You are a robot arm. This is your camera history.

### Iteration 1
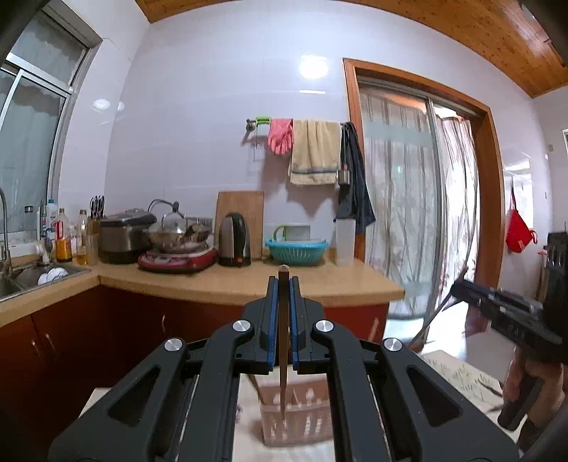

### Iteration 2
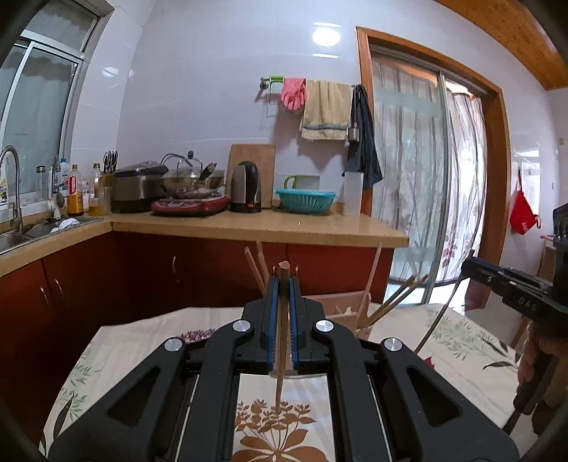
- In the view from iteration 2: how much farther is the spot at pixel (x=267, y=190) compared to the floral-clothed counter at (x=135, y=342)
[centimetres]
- 77.9 cm.
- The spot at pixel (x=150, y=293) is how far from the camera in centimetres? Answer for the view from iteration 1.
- 62.0 cm.

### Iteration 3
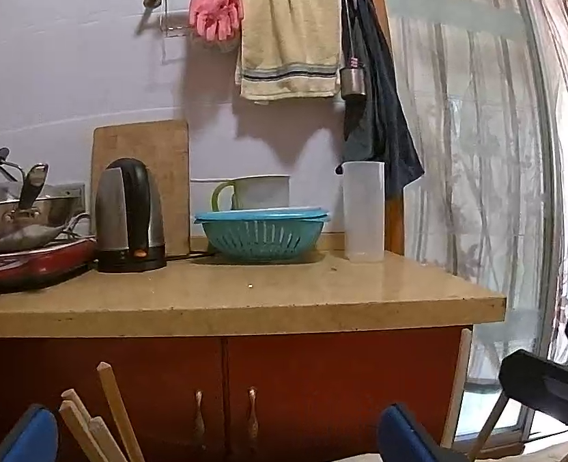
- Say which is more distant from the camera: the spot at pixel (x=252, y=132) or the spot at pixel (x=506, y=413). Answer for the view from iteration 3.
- The spot at pixel (x=506, y=413).
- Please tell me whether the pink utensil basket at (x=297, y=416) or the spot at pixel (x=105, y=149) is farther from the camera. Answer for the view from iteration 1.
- The spot at pixel (x=105, y=149).
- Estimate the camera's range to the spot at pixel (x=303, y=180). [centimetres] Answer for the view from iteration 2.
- 102.2 cm.
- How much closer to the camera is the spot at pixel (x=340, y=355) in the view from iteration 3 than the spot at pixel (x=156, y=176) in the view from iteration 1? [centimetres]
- 61.7 cm.
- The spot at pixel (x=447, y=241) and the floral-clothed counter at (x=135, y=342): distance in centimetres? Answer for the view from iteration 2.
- 187.7 cm.
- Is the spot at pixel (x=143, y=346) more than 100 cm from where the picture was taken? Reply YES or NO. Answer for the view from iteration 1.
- NO.
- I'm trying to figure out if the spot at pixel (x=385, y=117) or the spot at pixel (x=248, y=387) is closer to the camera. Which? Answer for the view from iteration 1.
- The spot at pixel (x=248, y=387).
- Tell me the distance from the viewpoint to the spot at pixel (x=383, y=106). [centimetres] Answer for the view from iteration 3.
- 100.3 cm.
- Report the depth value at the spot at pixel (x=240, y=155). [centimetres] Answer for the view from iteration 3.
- 108.0 cm.
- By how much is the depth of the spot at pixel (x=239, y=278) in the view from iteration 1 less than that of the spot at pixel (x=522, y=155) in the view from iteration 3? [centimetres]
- 59.7 cm.
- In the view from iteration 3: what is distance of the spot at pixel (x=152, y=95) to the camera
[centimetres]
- 104.6 cm.
